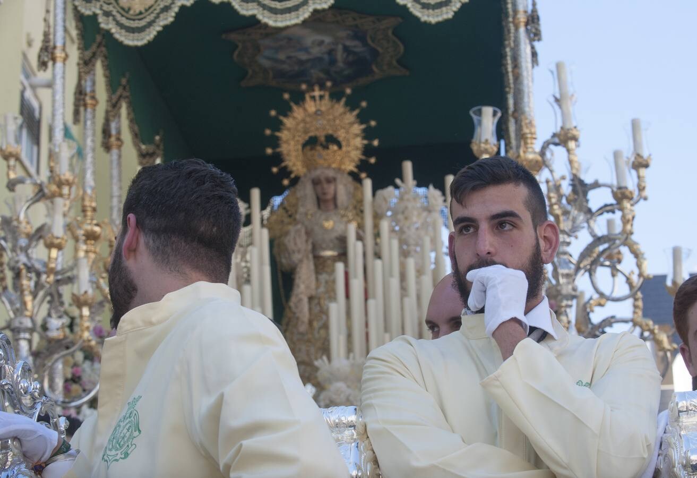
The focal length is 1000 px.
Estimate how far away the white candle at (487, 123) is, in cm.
507.0
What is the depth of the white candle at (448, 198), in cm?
525.6
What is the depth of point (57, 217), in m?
5.055
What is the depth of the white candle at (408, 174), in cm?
575.0
